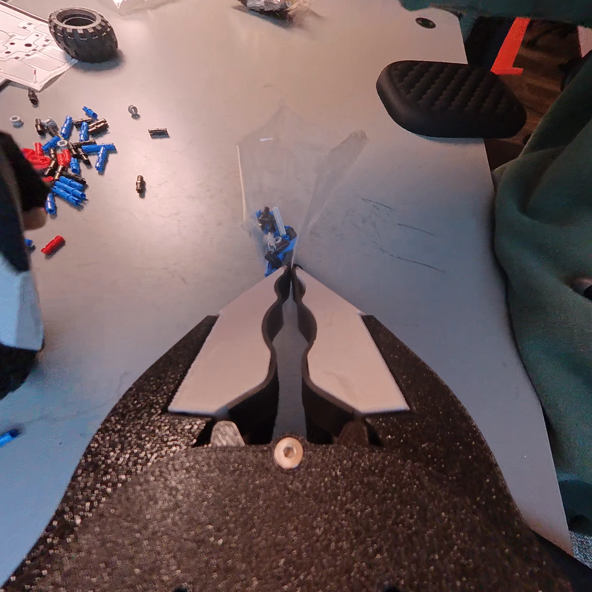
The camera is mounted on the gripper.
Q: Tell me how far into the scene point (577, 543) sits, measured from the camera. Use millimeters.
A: 165 millimeters
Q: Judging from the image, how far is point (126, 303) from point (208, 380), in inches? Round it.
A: 5 inches
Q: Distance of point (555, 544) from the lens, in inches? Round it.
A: 6 inches
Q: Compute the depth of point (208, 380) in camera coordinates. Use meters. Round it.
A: 0.07 meters
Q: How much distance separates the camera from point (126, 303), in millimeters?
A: 166 millimeters
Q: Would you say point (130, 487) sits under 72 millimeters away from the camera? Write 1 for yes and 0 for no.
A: 1
